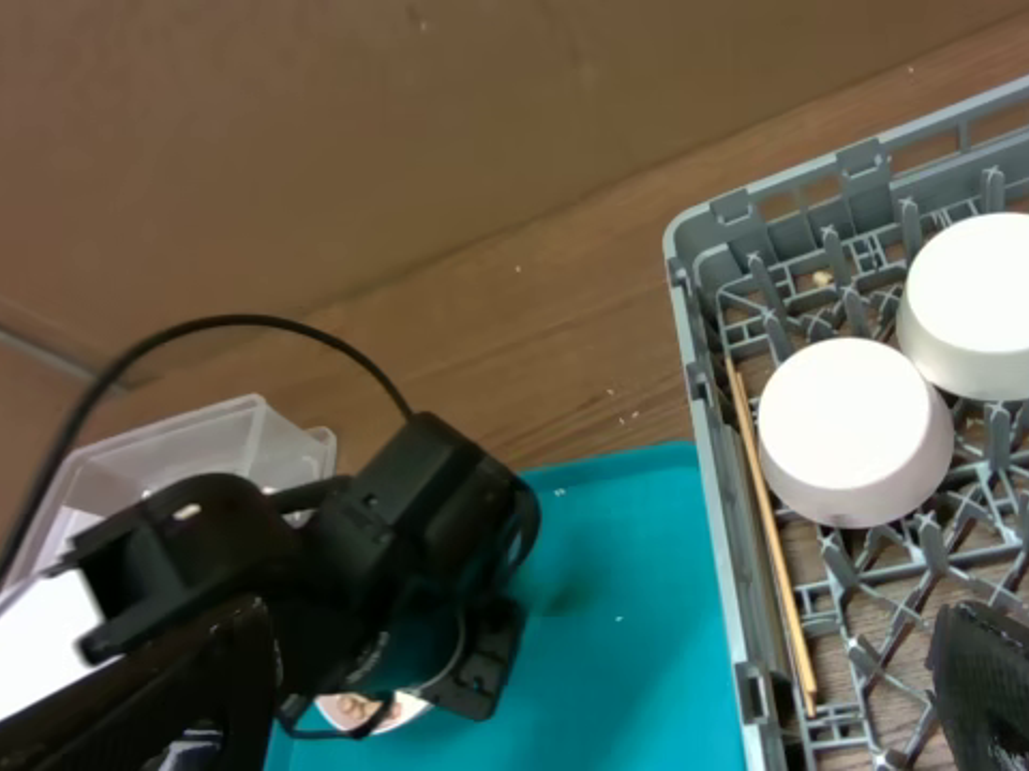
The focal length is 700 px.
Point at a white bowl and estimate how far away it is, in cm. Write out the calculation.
Pixel: (1004, 318)
Edge pixels: (1003, 215), (1003, 399)
Span in the image = 399 - 215 = 184 px
Real span ~ 11.0 cm
Depth = focal length * real span / span in the image = 700 * 11.0 / 184 = 41.8 cm
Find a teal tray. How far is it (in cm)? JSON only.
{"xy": [618, 703], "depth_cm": 47.4}
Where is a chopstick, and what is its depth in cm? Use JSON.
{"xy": [732, 375], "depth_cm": 53.3}
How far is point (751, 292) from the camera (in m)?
0.578
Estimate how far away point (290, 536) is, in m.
0.262
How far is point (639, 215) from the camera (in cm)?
69.7
